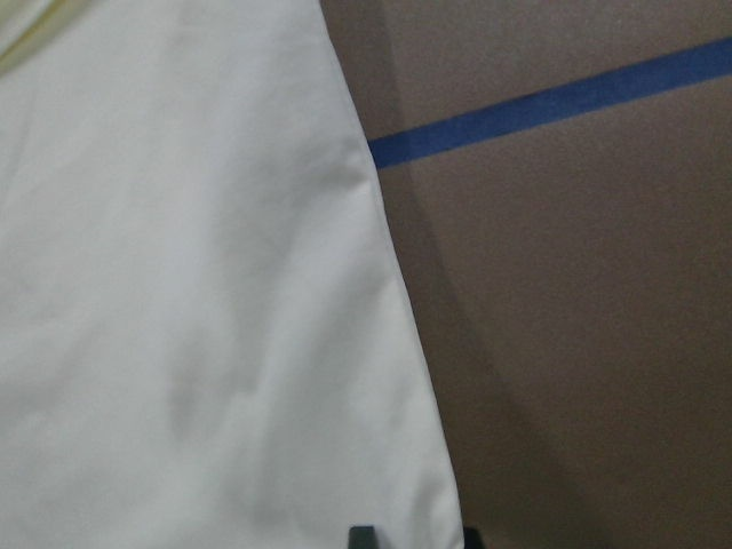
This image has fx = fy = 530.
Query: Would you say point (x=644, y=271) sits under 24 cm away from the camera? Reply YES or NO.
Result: YES
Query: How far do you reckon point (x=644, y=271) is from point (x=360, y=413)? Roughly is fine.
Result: approx. 9 cm
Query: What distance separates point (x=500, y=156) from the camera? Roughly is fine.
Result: approx. 16 cm
